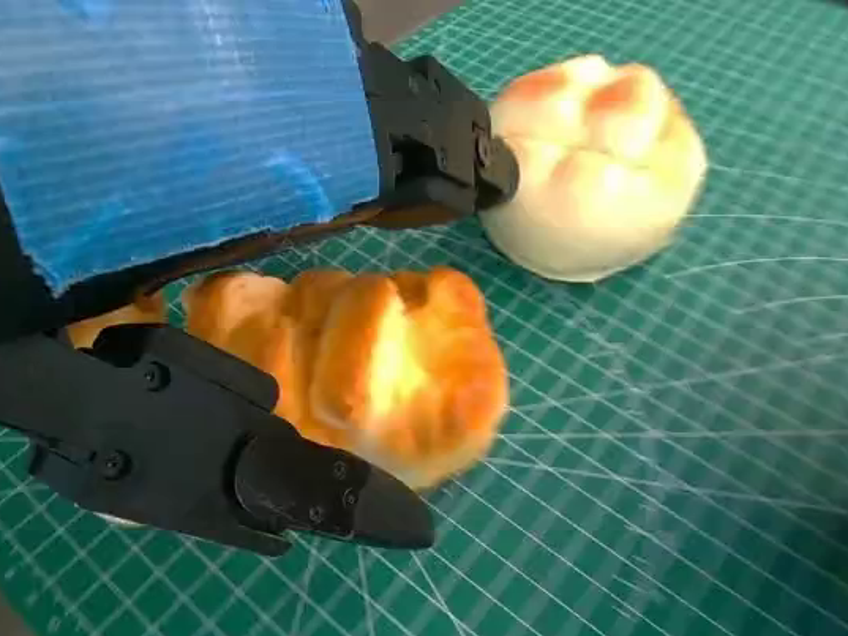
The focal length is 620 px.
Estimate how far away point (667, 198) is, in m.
0.18
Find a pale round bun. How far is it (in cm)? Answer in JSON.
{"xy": [592, 166], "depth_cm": 17.0}
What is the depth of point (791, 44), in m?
0.28
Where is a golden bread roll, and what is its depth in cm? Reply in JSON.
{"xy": [365, 368], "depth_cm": 13.2}
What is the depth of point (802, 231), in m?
0.21
